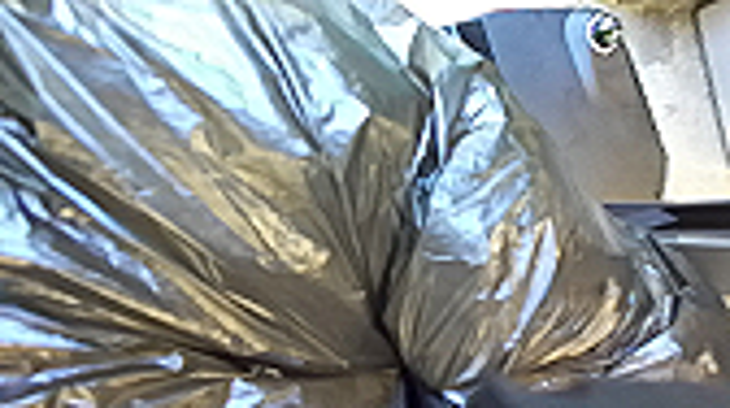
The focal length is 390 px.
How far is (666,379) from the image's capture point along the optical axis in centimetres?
13.4

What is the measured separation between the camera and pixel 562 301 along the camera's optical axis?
12.3cm

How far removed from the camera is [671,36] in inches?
40.05

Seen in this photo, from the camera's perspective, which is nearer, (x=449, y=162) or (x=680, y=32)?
(x=449, y=162)

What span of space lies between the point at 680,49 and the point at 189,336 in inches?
52.68

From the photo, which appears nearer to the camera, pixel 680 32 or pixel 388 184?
pixel 388 184

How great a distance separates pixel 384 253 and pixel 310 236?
2.4 centimetres

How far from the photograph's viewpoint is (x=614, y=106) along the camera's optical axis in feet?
1.817

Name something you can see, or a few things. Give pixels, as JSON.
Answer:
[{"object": "trash bag", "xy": [271, 206]}]

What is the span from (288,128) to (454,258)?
6.8cm

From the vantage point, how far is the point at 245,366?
0.431ft

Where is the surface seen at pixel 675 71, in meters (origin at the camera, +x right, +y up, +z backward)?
(0.807, 0.345, -1.022)

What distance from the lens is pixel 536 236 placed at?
0.406ft

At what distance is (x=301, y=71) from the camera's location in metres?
0.135

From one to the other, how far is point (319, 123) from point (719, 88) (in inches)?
52.81

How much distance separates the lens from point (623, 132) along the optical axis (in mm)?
555

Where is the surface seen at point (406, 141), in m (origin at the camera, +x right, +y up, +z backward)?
(0.014, 0.021, -0.131)
